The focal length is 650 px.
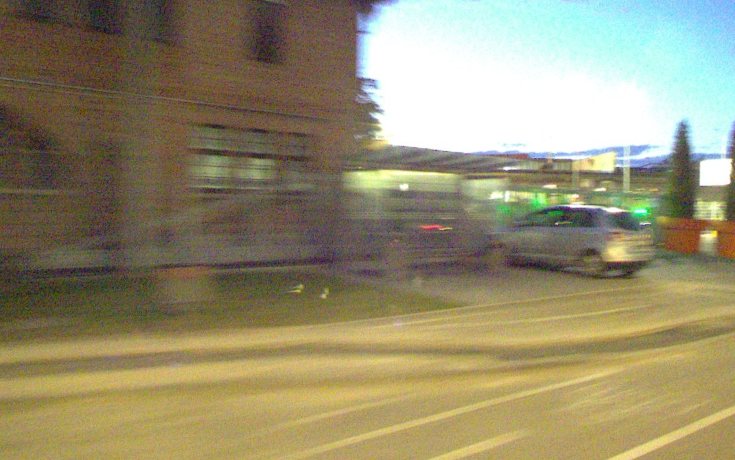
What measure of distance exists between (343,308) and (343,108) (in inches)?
339

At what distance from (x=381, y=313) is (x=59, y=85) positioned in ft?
25.9

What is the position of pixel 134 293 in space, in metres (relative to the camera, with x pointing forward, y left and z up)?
(10.03, 3.52, -0.92)

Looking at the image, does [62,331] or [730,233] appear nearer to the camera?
[62,331]

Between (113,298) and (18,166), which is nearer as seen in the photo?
(113,298)

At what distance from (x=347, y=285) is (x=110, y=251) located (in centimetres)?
450

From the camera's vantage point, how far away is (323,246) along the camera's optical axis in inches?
602

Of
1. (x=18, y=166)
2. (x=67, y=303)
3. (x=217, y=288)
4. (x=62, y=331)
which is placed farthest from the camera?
(x=18, y=166)

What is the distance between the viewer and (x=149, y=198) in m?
13.7

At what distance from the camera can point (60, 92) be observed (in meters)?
12.6

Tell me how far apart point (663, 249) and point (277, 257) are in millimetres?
14974

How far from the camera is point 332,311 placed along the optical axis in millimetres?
9154

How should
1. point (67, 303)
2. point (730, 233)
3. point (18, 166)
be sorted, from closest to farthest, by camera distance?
1. point (67, 303)
2. point (18, 166)
3. point (730, 233)

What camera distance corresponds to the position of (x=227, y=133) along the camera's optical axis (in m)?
15.1

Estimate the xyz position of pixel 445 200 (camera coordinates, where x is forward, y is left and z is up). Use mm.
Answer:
(17619, -2123, 770)

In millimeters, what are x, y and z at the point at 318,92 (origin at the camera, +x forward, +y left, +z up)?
(16307, 1231, 3313)

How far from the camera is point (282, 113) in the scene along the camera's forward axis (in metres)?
15.8

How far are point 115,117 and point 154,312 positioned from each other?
6.17 metres

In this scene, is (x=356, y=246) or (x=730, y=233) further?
(x=730, y=233)

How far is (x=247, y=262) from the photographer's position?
15010 millimetres

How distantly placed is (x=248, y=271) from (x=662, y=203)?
19539mm

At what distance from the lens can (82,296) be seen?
9.91 metres

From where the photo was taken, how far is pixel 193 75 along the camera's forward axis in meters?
14.2
